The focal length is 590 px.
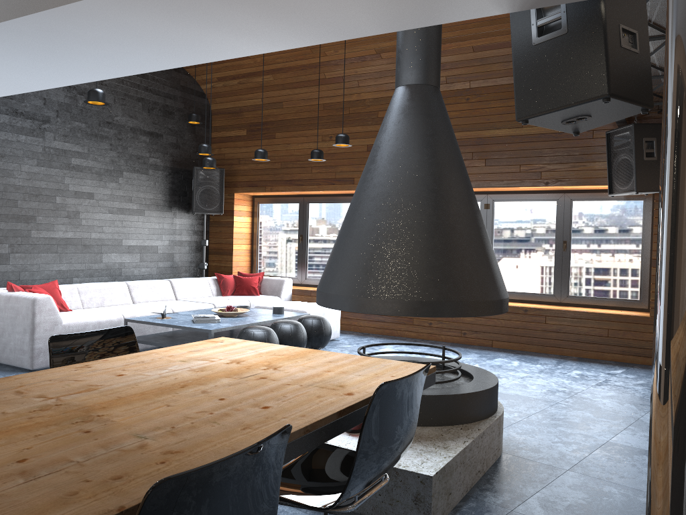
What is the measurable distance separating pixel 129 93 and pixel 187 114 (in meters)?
1.11

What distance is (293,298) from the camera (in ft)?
28.7

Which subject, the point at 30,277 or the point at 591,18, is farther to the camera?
the point at 30,277

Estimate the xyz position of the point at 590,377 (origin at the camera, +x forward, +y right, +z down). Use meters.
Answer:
(5.76, 2.40, 1.17)

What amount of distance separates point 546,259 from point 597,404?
2948mm

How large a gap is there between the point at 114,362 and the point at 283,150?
672cm

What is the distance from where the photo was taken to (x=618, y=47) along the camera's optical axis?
96.2 inches

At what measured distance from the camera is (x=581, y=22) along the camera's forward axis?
2.48 m

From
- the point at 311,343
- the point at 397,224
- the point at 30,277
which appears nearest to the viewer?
the point at 397,224

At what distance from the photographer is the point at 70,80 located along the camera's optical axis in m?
3.89

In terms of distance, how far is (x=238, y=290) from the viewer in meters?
8.40

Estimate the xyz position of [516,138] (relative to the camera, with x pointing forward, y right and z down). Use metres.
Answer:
(7.13, 2.08, -1.41)

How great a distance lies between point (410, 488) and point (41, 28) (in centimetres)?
280

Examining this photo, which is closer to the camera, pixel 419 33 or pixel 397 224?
pixel 397 224

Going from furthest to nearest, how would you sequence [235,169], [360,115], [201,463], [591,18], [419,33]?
[235,169]
[360,115]
[419,33]
[591,18]
[201,463]

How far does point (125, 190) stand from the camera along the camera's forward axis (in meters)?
8.10

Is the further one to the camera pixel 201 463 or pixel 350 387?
pixel 350 387

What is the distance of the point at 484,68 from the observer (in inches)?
285

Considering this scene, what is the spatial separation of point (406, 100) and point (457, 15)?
0.99m

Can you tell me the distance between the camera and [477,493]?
2.98m

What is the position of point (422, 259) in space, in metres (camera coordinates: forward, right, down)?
(3.24, 0.43, 0.02)

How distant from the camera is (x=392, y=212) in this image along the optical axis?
11.0 feet

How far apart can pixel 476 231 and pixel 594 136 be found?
404 centimetres
